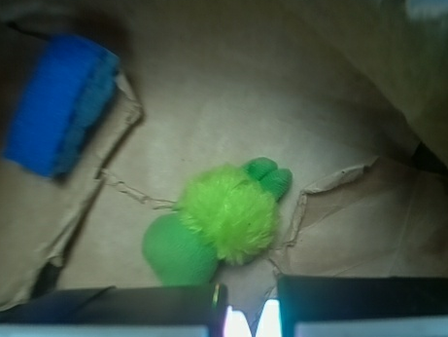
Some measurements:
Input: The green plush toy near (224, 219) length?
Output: 7.8cm
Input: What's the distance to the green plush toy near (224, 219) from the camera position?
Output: 13.6cm
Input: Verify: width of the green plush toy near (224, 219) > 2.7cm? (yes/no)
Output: yes
